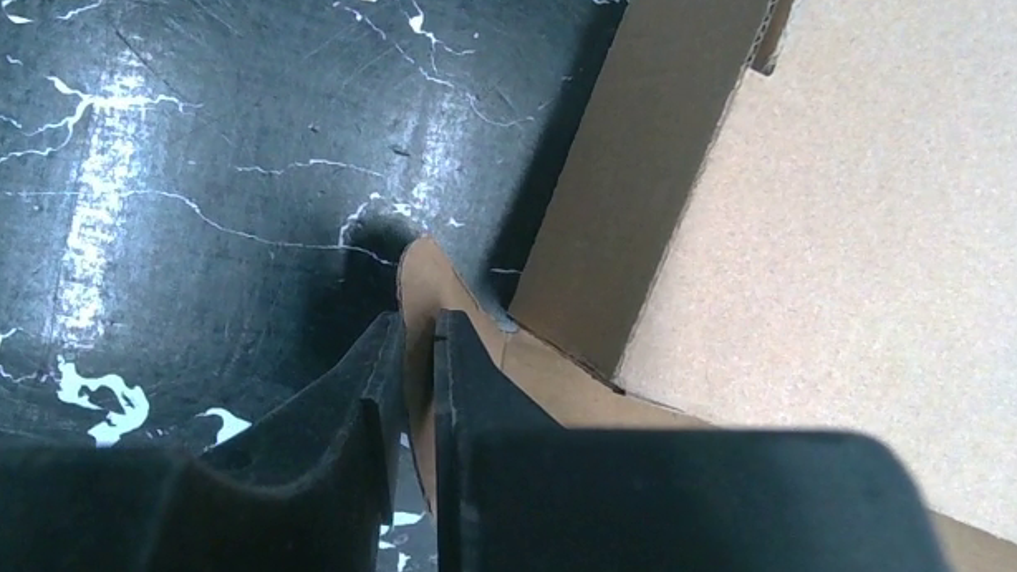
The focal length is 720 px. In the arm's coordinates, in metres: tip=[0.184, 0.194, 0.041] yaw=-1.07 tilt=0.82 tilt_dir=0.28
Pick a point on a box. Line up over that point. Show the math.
Box: at (832, 295)
Where the gripper would land: (393, 303)
Gap right in the image ≈ 0.073 m
Gap up in the image ≈ 0.008 m
Image right, in the arm's axes = (cos(yaw), sin(yaw)) = (cos(-1.07), sin(-1.07)) = (0.480, -0.877)
Image up, in the arm's axes = (-sin(yaw), cos(yaw)) = (0.877, 0.480)
Move = gap right × image right + gap up × image up = 0.073 × (0.480, -0.877) + 0.008 × (0.877, 0.480) = (0.042, -0.060) m
Target = tip + move = (0.184, 0.194) + (0.042, -0.060) = (0.226, 0.134) m
Distance to move = √(0.042² + (-0.060)²) = 0.073 m
Lined up before moving (within 0.02 m)? 0.073 ≥ 0.02, so no
